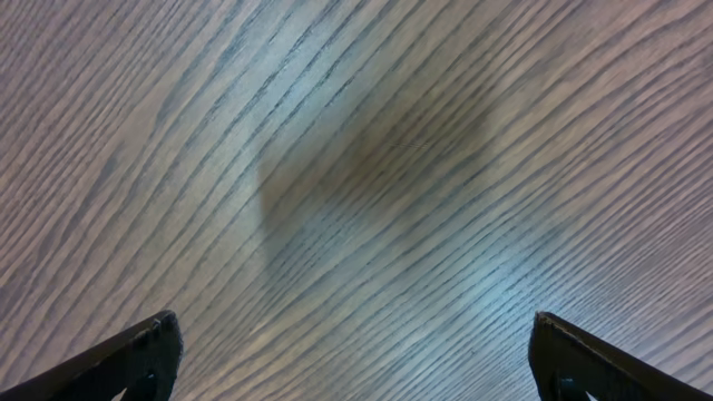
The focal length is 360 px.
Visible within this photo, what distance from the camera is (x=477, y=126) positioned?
0.593 feet

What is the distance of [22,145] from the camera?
0.188 metres

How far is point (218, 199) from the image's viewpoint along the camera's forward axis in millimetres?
193

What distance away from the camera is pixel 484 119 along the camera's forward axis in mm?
180

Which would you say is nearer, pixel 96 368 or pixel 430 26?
pixel 96 368

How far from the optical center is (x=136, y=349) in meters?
0.076

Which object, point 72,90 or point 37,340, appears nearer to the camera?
point 72,90

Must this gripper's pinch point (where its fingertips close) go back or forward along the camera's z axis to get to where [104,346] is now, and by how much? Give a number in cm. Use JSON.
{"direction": "back", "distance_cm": 2.4}

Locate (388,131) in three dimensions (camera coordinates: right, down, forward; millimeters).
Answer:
(18, -34, 182)

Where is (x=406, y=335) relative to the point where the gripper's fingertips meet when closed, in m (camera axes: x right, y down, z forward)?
(0.031, 0.045, 0.116)

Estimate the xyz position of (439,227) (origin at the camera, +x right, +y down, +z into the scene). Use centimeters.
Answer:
(4.6, 1.5, 19.4)

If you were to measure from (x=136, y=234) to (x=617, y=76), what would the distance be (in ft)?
0.859

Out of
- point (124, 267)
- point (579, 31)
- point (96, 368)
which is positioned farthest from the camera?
point (124, 267)

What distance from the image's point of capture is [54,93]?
7.11 inches

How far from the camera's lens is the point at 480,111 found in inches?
7.05

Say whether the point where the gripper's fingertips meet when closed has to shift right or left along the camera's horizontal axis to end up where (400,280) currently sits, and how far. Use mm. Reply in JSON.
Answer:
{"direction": "right", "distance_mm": 26}

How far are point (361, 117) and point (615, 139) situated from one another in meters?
0.129

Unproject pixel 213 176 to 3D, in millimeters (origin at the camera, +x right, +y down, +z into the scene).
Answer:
(-74, -12, 190)

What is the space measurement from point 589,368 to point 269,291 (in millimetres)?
165

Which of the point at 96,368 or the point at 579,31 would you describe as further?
the point at 579,31

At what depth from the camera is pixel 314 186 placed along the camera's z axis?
0.190 m

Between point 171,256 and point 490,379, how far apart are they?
20.1cm

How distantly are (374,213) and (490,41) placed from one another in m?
0.101

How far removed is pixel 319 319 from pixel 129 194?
125 mm

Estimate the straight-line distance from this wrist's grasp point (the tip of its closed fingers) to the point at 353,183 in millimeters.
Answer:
104

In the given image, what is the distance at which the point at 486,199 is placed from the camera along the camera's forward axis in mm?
190

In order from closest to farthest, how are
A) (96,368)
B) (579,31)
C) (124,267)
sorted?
(96,368)
(579,31)
(124,267)
